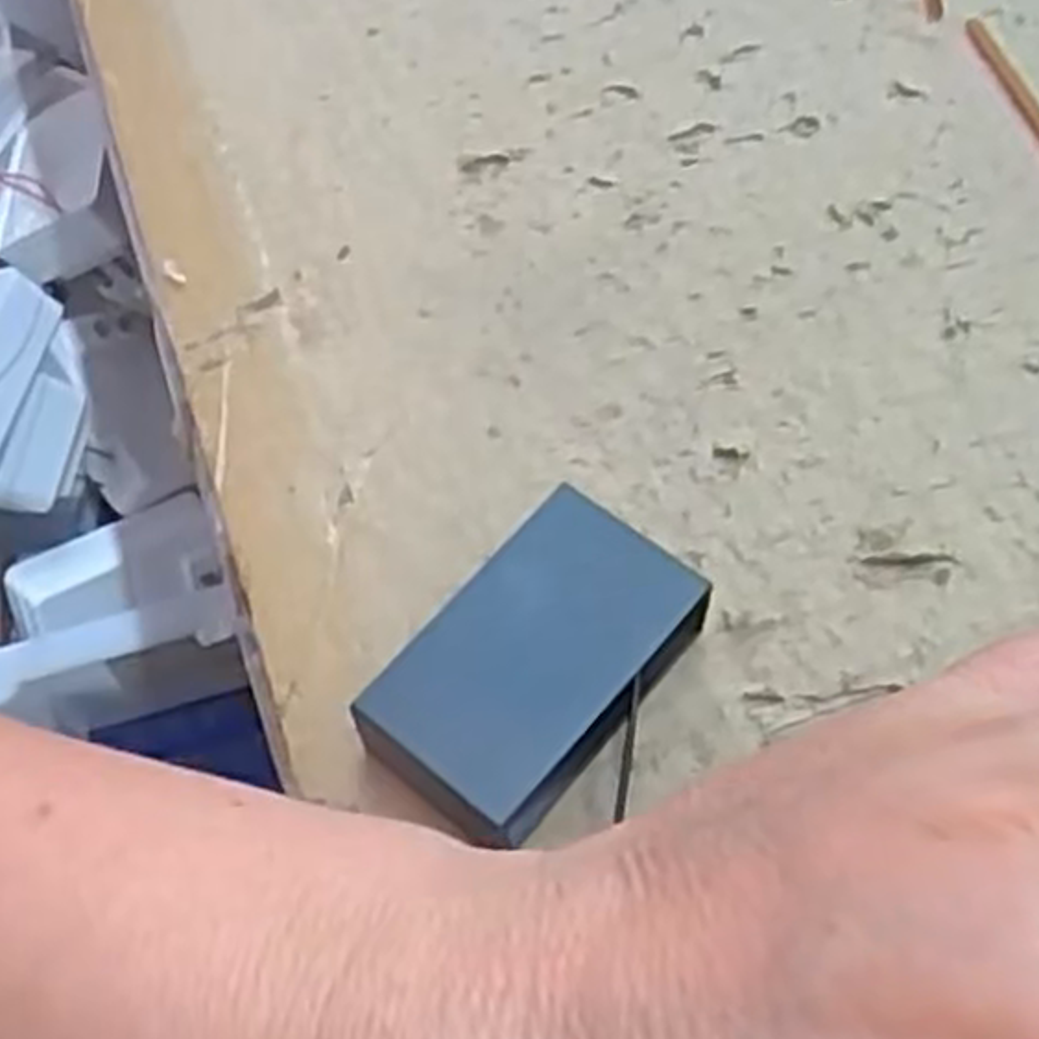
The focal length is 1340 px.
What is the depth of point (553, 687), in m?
0.190
